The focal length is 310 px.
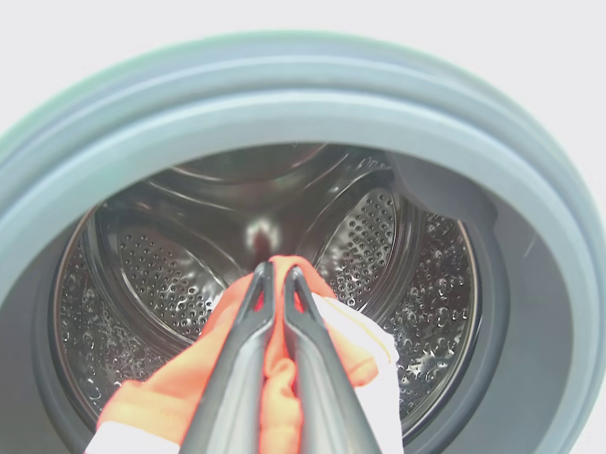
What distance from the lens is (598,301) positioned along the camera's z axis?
0.118 m

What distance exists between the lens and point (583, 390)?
0.129m

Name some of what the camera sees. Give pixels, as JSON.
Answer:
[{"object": "perforated steel drum", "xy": [164, 284]}, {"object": "grey rubber ring", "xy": [271, 120]}]

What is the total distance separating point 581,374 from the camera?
0.411ft

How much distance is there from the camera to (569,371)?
4.99 inches

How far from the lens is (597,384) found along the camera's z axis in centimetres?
13.2
